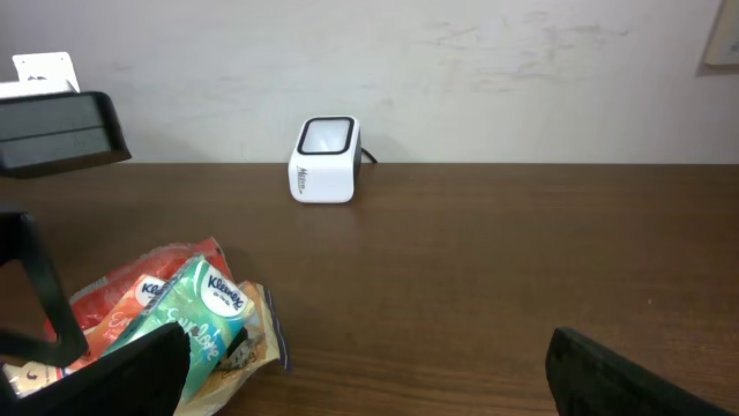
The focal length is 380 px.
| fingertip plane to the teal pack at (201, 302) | 4.6 inches |
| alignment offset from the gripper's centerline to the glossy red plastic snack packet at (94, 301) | left: 9.0 inches; down: 5.1 inches |
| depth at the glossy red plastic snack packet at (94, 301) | 12.2 inches |
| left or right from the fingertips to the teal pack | left |
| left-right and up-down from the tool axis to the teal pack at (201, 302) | left: 4.1 inches; down: 3.2 inches |
